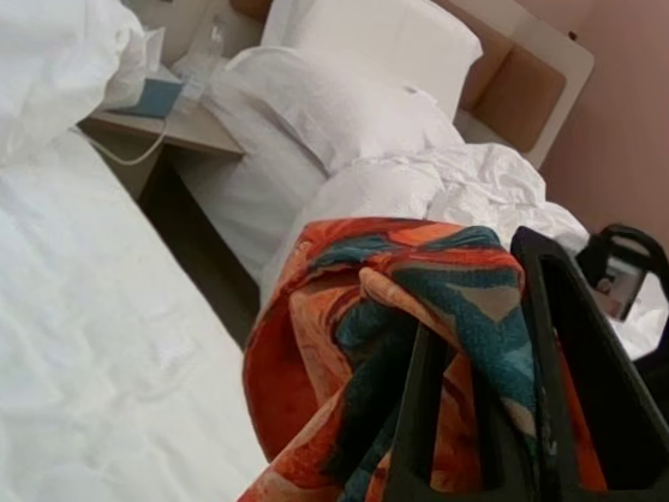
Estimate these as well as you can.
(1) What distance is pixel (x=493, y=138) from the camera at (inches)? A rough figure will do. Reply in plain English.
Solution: Seen from the camera, pixel (x=493, y=138) lies at a depth of 109 inches.
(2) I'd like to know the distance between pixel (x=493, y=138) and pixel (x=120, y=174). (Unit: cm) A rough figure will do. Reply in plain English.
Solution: The distance separating pixel (x=493, y=138) and pixel (x=120, y=174) is roughly 149 centimeters.
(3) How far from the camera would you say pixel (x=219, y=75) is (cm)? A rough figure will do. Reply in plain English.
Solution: Pixel (x=219, y=75) sits 186 centimeters from the camera.
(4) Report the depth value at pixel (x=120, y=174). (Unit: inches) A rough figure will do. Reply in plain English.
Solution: The distance between the lens and pixel (x=120, y=174) is 67 inches.
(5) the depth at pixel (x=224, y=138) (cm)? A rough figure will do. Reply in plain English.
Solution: In this image, the depth of pixel (x=224, y=138) is roughly 183 centimeters.
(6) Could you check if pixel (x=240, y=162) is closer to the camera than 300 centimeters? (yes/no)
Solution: yes
